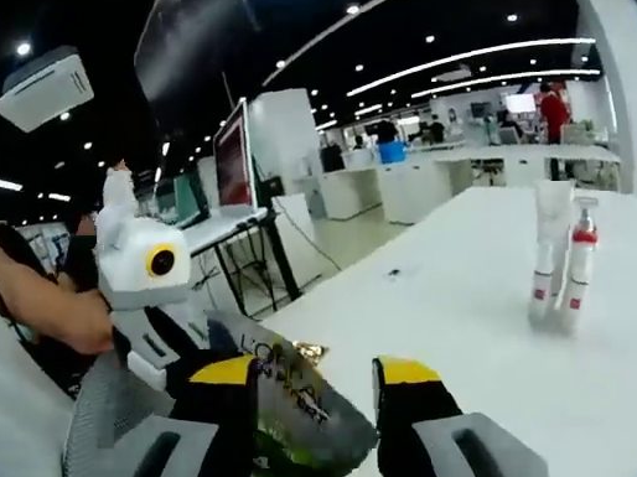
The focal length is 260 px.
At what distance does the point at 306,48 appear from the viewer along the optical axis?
9.897 feet

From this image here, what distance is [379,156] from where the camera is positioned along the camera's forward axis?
3.10 metres

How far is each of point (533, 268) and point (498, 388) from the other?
0.29 m

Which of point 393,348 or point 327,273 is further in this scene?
point 327,273

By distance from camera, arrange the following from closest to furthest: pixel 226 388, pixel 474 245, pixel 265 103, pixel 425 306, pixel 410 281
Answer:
pixel 226 388 < pixel 425 306 < pixel 410 281 < pixel 474 245 < pixel 265 103

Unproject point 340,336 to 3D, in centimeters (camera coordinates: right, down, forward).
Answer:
(3.5, 15.5, 39.5)

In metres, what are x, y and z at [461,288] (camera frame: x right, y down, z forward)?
(0.254, 0.086, 0.410)

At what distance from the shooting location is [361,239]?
10.015 ft

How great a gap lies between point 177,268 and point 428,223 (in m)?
0.76

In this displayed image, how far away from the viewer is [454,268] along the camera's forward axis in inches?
19.05

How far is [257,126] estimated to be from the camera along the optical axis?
14.735ft

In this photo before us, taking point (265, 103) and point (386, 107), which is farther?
point (386, 107)

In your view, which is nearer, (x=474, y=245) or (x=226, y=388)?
(x=226, y=388)

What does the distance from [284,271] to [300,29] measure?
320.7 cm

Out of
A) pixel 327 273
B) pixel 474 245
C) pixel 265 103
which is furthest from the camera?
pixel 265 103

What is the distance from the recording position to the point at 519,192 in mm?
815

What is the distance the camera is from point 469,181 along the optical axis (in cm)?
302.0

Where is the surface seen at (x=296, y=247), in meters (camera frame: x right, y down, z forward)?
(-0.179, 0.071, 2.164)

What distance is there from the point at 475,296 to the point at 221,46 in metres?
3.51

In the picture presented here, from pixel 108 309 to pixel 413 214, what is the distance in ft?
9.68

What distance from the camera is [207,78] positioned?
3.08 m

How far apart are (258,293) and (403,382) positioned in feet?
7.79

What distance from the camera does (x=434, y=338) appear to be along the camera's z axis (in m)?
0.32
